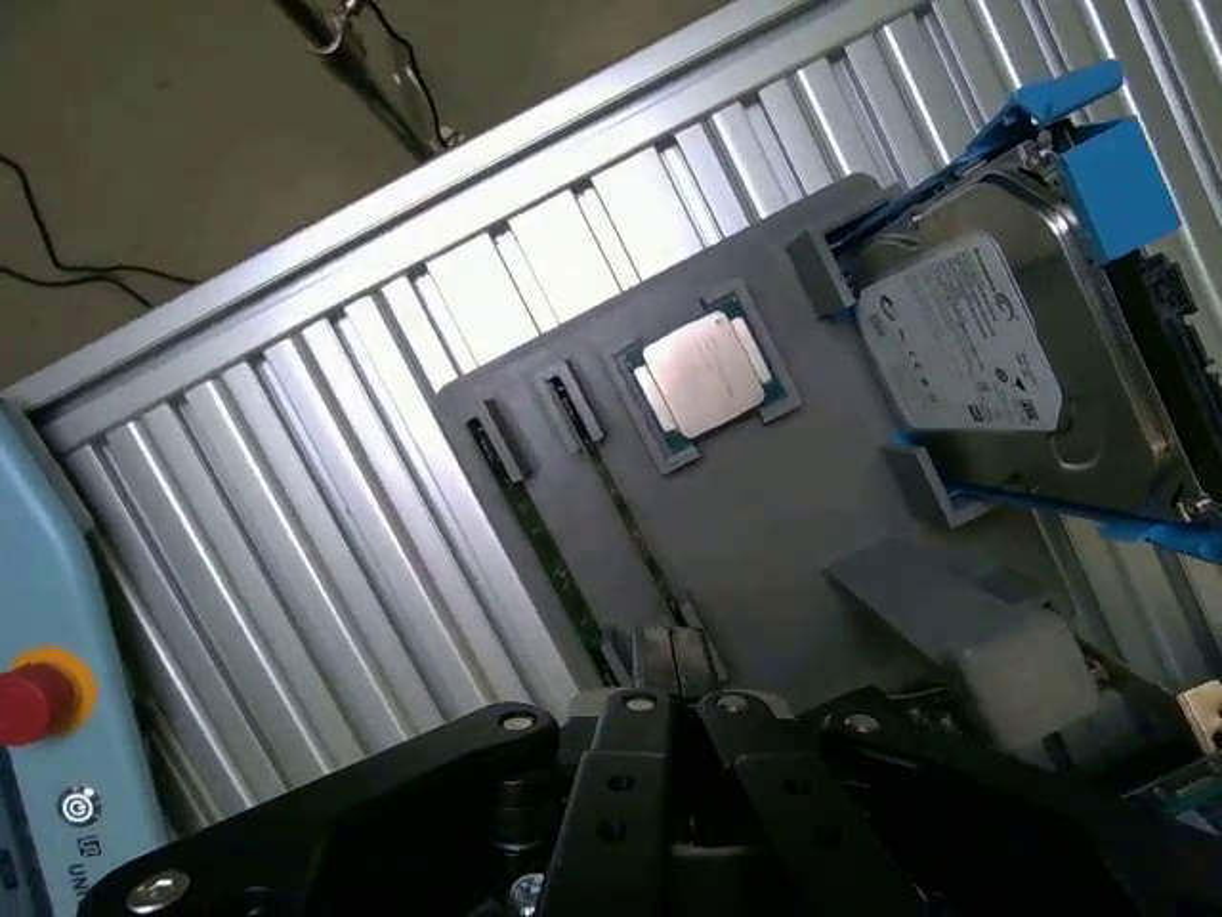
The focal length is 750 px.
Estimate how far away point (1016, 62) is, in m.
0.314
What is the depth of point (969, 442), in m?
0.261
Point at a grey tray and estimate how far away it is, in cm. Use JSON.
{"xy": [776, 526], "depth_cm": 32.1}
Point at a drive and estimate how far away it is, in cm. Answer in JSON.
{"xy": [984, 362], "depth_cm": 22.6}
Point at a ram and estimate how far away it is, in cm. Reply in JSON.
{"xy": [615, 514], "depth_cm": 32.1}
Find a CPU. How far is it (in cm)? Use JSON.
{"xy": [703, 373], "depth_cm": 30.2}
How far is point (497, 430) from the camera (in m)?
0.295
